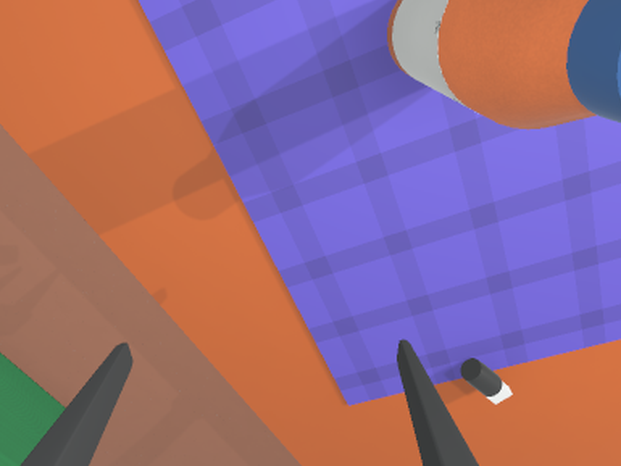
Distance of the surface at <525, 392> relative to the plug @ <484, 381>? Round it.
6 cm.
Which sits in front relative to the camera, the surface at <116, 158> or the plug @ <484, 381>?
The surface at <116, 158>.
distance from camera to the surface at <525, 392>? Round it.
32 cm.
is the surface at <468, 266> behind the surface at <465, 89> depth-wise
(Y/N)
Y.
